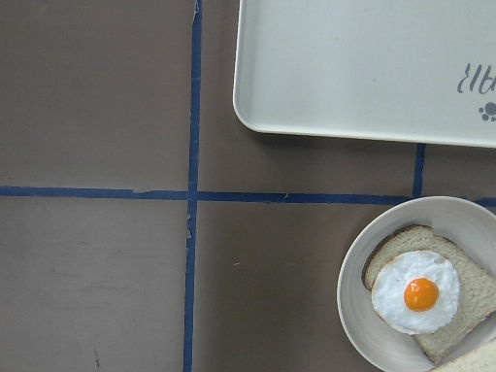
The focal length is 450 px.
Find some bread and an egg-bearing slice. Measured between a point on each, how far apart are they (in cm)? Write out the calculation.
Bread: pixel (478, 300), depth ≈ 47.7 cm
Egg-bearing slice: pixel (416, 288), depth ≈ 46.5 cm
Gap across the image ≈ 7.3 cm
Depth gap = 47.7 - 46.5 = 1.2 cm
Straight-line distance = sqrt(gap across the image^2 + depth gap^2) = sqrt(7.3^2 + 1.2^2) = 7.4 cm
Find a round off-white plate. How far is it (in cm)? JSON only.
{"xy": [455, 219], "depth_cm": 47.4}
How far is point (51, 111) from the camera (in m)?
0.47
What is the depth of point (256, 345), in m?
0.51
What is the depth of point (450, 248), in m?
0.47
